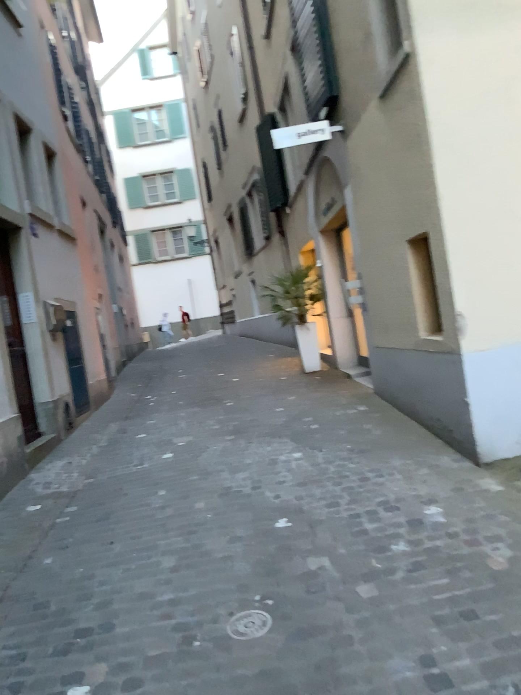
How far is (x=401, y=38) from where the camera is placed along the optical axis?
3.80m

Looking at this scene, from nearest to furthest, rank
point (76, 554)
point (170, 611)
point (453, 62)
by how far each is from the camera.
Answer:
point (170, 611) → point (76, 554) → point (453, 62)

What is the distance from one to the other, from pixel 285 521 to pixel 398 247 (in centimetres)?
223

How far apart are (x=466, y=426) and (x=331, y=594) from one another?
5.38ft

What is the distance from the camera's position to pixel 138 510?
3791 mm

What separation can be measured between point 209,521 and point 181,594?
2.60 ft

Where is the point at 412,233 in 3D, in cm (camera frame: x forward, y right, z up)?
(404, 108, 75)

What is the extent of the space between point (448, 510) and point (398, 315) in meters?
1.93

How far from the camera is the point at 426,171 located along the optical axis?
11.9ft

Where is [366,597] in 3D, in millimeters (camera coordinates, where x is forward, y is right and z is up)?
(2404, 448, -1076)

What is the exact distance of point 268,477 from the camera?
158 inches

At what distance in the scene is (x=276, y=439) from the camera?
4918mm

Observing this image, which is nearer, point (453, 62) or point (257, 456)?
point (453, 62)

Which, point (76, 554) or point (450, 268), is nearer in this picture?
point (76, 554)

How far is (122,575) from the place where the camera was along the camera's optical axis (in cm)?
291

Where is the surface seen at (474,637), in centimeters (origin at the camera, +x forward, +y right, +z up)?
(205, 77, -106)

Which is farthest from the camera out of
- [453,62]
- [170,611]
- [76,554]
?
[453,62]

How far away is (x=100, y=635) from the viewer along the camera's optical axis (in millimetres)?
2426

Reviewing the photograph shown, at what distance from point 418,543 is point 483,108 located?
2.68 metres

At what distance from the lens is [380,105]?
4.28 m

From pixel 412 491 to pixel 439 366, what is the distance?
3.12 feet

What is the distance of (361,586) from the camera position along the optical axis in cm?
249
